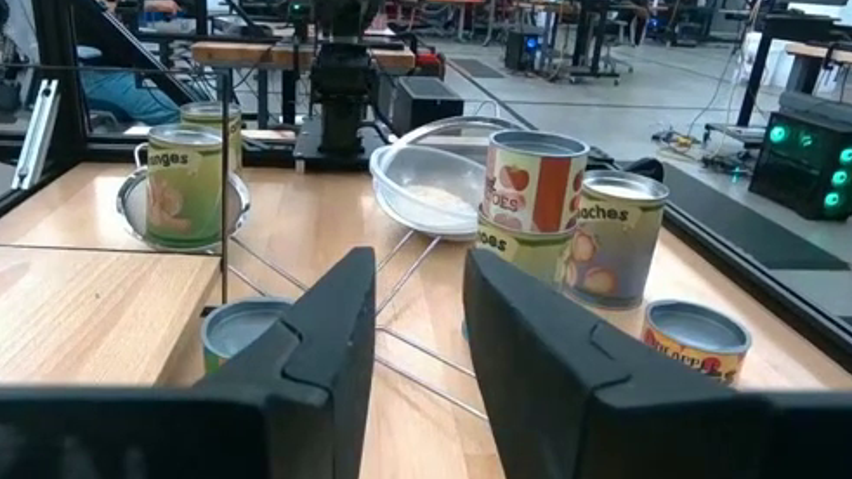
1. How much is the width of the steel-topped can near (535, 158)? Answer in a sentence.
It measures about 58 mm.
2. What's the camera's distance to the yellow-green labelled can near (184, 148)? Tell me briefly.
454 mm.
